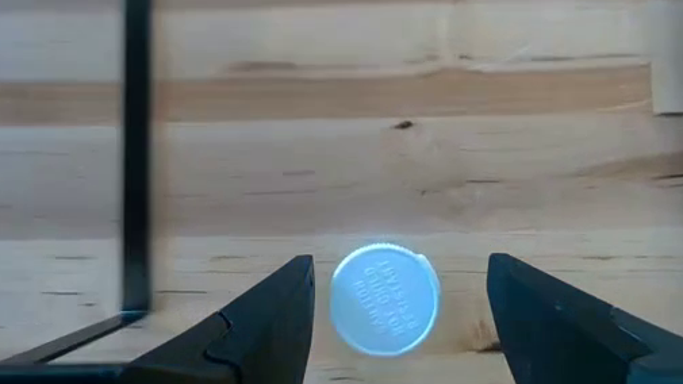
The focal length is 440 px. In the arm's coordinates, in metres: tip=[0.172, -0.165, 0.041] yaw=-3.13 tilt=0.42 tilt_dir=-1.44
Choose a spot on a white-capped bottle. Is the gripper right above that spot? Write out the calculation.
White-capped bottle: at (386, 299)
Where the gripper would land: (409, 270)
Error right in the image ≈ -0.006 m
Error up in the image ≈ -0.006 m
Image right, in the arm's axes = (cos(yaw), sin(yaw)) = (cos(-3.13), sin(-3.13)) = (-1.000, -0.012)
Image up, in the arm's axes = (-sin(yaw), cos(yaw)) = (0.012, -1.000)
Move = error right × image right + error up × image up = -0.006 × (-1.000, -0.012) + (-0.006) × (0.012, -1.000) = (0.006, 0.006) m
Target = tip + move = (0.172, -0.165) + (0.006, 0.006) = (0.178, -0.159) m
Length of the move = √(0.006² + 0.006²) = 0.008 m
Lined up (within 0.02 m)? 0.008 < 0.02, so yes
